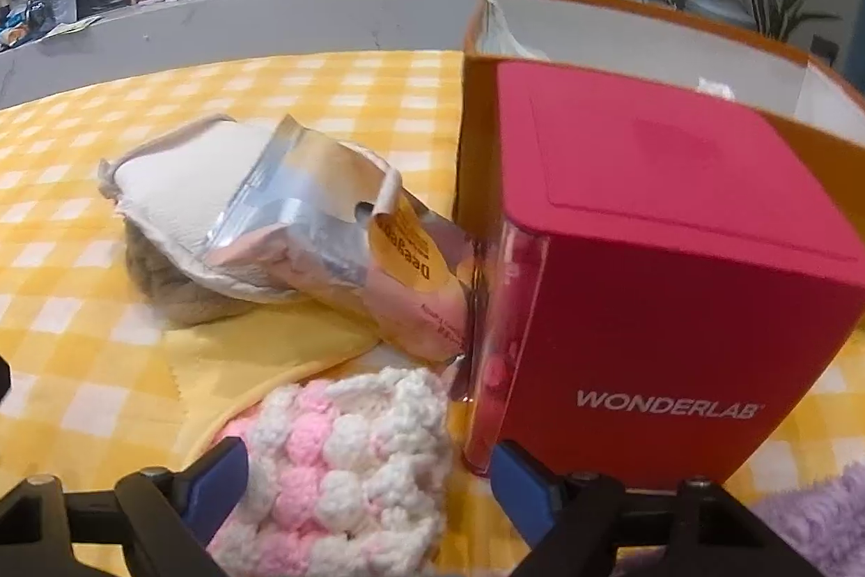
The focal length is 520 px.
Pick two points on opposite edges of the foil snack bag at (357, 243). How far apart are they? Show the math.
Actual span ≈ 6.1 cm
Opposite edges: (330, 306), (391, 167)
Span in pixels = √((391 - 330)² + (306 - 167)²) = 152 px
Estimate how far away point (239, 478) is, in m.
0.126
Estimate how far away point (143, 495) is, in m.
0.084
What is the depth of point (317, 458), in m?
0.159
